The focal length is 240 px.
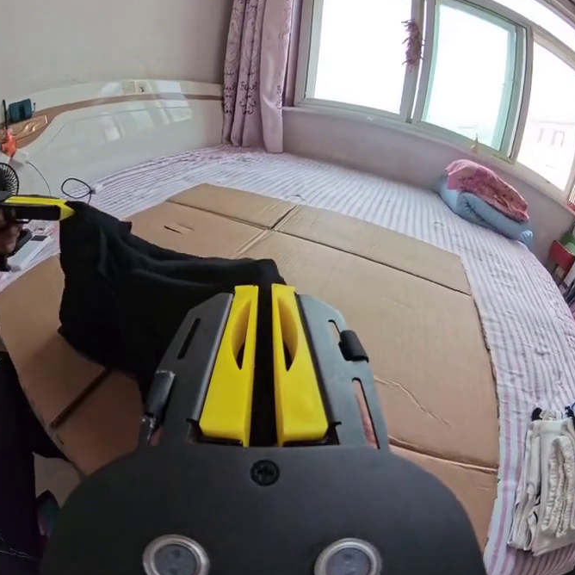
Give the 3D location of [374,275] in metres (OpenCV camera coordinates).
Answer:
(0.256, -0.034, 0.692)

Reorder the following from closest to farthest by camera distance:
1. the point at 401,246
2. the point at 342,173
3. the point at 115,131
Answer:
the point at 401,246
the point at 115,131
the point at 342,173

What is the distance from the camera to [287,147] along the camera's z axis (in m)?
2.098

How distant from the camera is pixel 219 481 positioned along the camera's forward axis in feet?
0.137

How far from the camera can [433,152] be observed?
1.654 meters

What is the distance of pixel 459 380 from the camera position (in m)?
0.431

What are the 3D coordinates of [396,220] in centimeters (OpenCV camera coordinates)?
(54.1, -32.4, 110.6)

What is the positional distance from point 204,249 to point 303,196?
2.267 ft

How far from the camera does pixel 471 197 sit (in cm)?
131.0

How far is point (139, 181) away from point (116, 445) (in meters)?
1.412

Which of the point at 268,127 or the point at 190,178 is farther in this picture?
the point at 268,127

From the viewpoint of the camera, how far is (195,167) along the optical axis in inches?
56.64

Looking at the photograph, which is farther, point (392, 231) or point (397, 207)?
point (397, 207)

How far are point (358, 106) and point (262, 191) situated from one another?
1689 millimetres

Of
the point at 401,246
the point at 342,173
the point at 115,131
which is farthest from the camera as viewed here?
the point at 342,173

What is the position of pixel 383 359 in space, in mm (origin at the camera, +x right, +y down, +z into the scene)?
(199, 146, 465)

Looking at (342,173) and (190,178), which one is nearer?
(190,178)

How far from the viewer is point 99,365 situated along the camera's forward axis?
0.352 m

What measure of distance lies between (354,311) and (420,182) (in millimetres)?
1867

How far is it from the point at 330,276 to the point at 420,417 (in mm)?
416

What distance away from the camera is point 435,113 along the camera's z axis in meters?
1.716

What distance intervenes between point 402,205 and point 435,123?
4.556 ft

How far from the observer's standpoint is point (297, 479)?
0.044 meters
